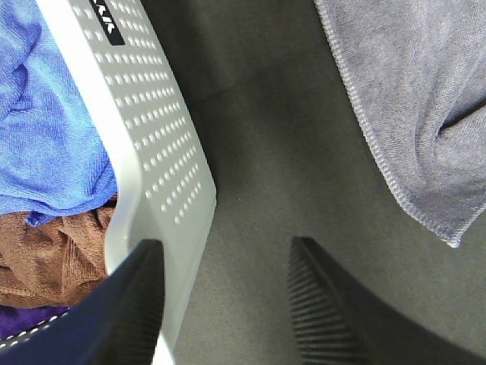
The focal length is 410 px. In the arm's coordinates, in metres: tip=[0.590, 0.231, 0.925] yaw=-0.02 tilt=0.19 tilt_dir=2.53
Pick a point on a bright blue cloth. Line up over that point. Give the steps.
Bright blue cloth: pixel (33, 155)
Going straight down, the gripper lands at: (260, 138)
Gap right in the image ≈ -0.141 m
Gap up in the image ≈ -0.006 m
Image right, in the arm's axes = (cos(yaw), sin(yaw)) = (cos(-0.02), sin(-0.02)) = (1.000, -0.020)
Image up, in the arm's axes = (-sin(yaw), cos(yaw)) = (0.020, 1.000)
Move = gap right × image right + gap up × image up = -0.141 × (1.000, -0.020) + (-0.006) × (0.020, 1.000) = (-0.141, -0.003) m
Goal = tip + move = (0.590, 0.231) + (-0.141, -0.003) = (0.449, 0.228) m
Distance to move = √((-0.141)² + (-0.003)²) = 0.141 m
Already lined up (within 0.02 m)? 0.141 ≥ 0.02, so no
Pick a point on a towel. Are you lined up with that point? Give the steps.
Towel: pixel (410, 38)
Going straight down, the gripper lands at: (260, 138)
Gap right in the image ≈ 0.097 m
Gap up in the image ≈ 0.072 m
Image right, in the arm's axes = (cos(yaw), sin(yaw)) = (cos(-0.02), sin(-0.02)) = (1.000, -0.020)
Image up, in the arm's axes = (-sin(yaw), cos(yaw)) = (0.020, 1.000)
Move = gap right × image right + gap up × image up = 0.097 × (1.000, -0.020) + 0.072 × (0.020, 1.000) = (0.098, 0.070) m
Goal = tip + move = (0.590, 0.231) + (0.098, 0.070) = (0.688, 0.301) m
Distance to move = √(0.098² + 0.070²) = 0.120 m
Lined up (within 0.02 m)? 0.120 ≥ 0.02, so no
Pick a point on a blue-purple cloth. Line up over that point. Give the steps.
Blue-purple cloth: pixel (9, 321)
Going straight down, the gripper lands at: (260, 138)
Gap right in the image ≈ -0.168 m
Gap up in the image ≈ -0.128 m
Image right, in the arm's axes = (cos(yaw), sin(yaw)) = (cos(-0.02), sin(-0.02)) = (1.000, -0.020)
Image up, in the arm's axes = (-sin(yaw), cos(yaw)) = (0.020, 1.000)
Move = gap right × image right + gap up × image up = -0.168 × (1.000, -0.020) + (-0.128) × (0.020, 1.000) = (-0.171, -0.125) m
Goal = tip + move = (0.590, 0.231) + (-0.171, -0.125) = (0.419, 0.106) m
Distance to move = √((-0.171)² + (-0.125)²) = 0.212 m
Already lined up (within 0.02 m)? 0.212 ≥ 0.02, so no
